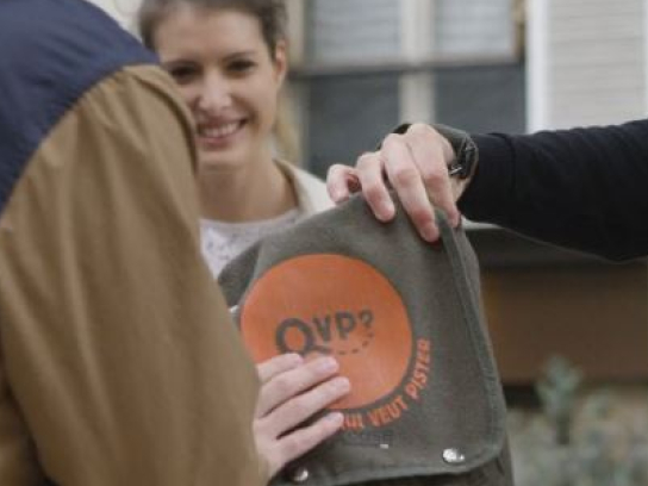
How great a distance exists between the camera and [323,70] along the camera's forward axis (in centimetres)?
1562

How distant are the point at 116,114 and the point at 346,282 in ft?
2.25

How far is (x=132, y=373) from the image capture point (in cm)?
261

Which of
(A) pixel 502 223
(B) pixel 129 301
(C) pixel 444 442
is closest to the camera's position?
(B) pixel 129 301

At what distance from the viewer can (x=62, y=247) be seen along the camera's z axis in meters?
2.58

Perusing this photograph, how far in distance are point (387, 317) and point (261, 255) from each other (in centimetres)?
17

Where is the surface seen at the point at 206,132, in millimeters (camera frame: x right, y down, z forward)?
(-207, -195, 5108)

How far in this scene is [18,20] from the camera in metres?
2.66

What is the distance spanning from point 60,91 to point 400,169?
2.77 feet

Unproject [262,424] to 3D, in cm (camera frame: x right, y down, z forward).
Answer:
(-6, 19, 305)

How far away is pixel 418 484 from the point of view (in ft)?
10.2

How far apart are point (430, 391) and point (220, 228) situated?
1.99 meters

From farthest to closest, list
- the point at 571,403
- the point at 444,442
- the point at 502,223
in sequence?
the point at 571,403, the point at 502,223, the point at 444,442

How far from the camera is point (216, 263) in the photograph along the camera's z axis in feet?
16.7

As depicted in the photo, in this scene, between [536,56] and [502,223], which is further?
[536,56]

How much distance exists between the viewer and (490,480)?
123 inches

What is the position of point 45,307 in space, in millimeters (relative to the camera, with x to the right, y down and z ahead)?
(-249, 58, 2585)

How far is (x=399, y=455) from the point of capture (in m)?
3.09

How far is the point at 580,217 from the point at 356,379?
2.85 feet

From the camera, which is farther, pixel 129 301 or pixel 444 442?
pixel 444 442

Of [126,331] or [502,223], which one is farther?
[502,223]

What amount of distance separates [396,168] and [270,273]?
24cm

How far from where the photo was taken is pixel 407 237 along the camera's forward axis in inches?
131
